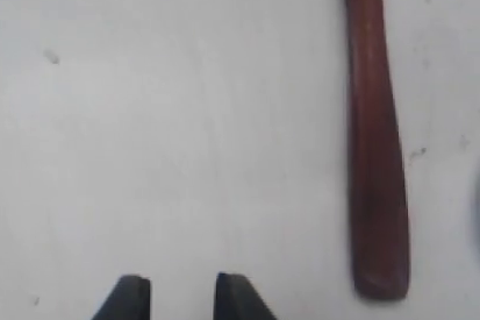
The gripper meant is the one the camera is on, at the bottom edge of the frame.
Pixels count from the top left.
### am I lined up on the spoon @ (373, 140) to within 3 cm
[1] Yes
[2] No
2

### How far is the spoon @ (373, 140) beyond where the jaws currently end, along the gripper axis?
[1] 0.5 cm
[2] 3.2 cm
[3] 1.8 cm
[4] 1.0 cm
2

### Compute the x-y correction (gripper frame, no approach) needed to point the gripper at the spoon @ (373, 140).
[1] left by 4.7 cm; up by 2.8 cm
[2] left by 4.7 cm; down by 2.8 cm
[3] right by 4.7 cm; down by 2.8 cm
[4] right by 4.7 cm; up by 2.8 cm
4

